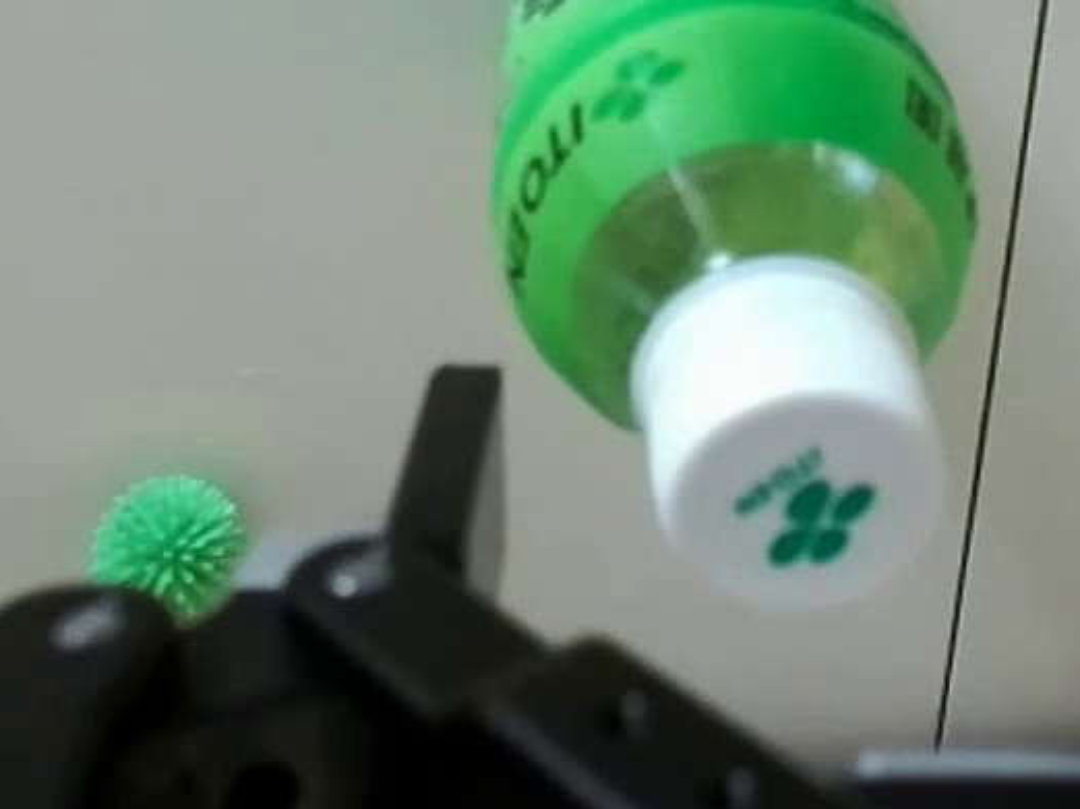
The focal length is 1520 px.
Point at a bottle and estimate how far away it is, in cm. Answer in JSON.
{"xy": [733, 199], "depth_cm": 17.0}
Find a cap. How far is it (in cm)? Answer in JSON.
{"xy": [787, 427], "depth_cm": 14.6}
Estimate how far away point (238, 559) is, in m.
0.407
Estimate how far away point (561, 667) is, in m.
0.096
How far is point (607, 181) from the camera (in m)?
0.178
